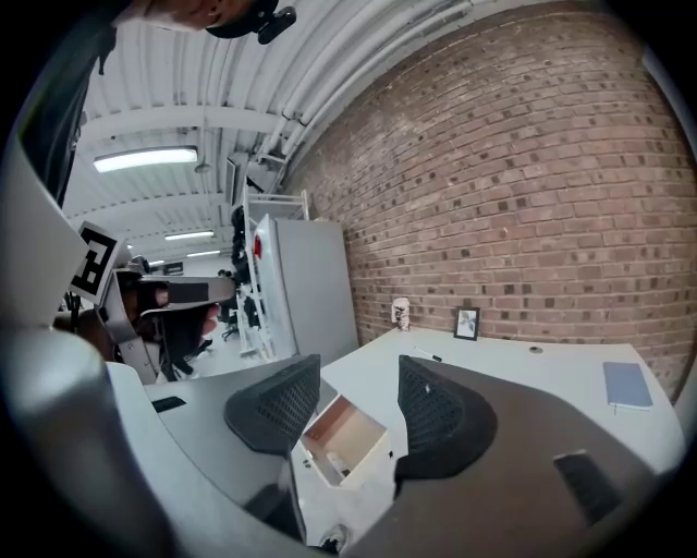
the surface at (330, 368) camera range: 63 cm
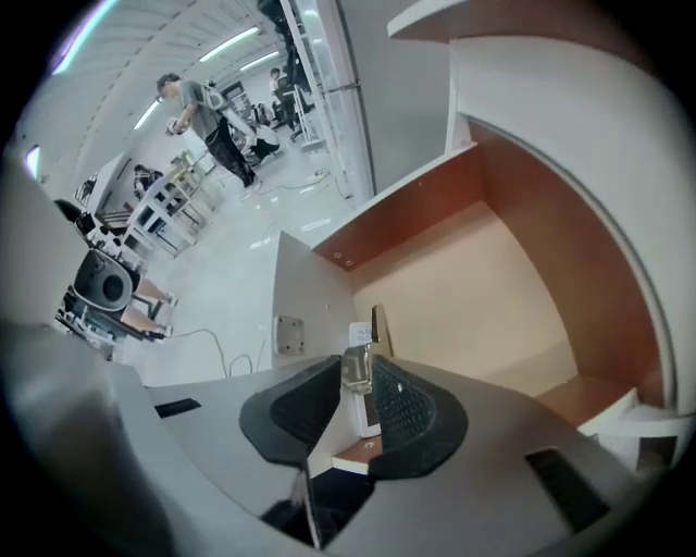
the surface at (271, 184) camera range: 157 cm
